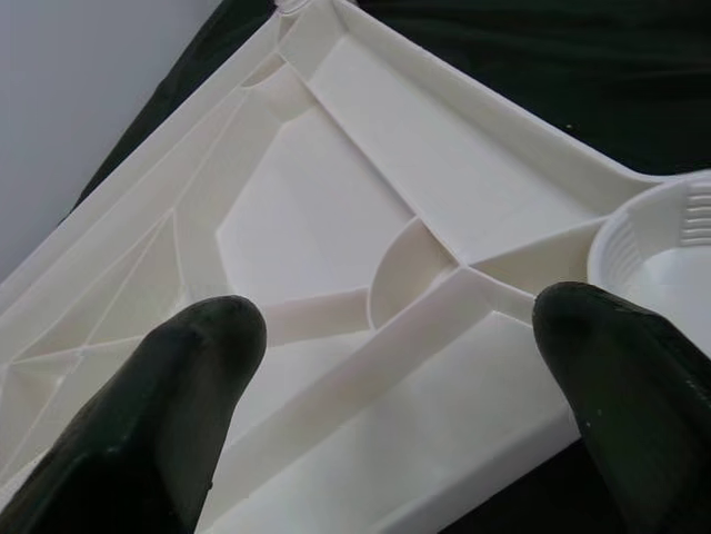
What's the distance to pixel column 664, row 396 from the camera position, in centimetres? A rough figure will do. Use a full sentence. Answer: Pixel column 664, row 396 sits 6 centimetres from the camera.
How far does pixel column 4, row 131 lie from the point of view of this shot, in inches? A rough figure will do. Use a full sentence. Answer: The z-distance from the camera to pixel column 4, row 131 is 17 inches.
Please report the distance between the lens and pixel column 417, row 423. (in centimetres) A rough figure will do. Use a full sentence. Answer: Relative to the camera, pixel column 417, row 423 sits at a depth of 14 centimetres.
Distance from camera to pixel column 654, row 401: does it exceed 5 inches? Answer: no
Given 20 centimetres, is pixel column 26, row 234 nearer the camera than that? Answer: no
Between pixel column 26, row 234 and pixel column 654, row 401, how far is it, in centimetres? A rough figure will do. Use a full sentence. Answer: Pixel column 26, row 234 lies at a distance from pixel column 654, row 401 of about 57 centimetres.
